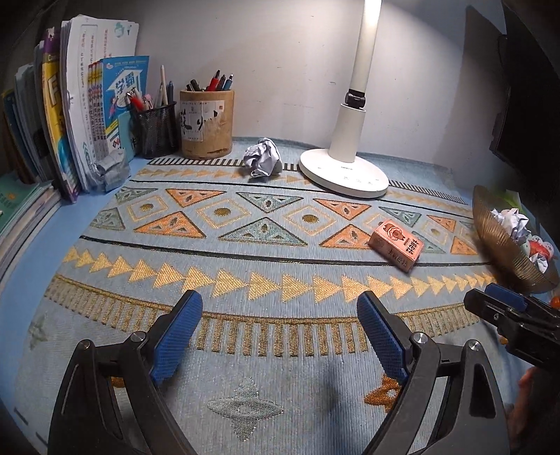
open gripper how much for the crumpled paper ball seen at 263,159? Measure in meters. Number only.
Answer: 0.051
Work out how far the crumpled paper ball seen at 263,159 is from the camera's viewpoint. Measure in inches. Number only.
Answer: 11.4
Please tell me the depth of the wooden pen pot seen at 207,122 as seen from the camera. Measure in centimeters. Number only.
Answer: 30.0
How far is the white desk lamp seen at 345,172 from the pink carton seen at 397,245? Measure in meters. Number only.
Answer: 0.168
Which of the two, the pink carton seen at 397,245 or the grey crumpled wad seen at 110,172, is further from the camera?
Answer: grey crumpled wad
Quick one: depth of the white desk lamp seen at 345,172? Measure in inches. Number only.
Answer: 12.7
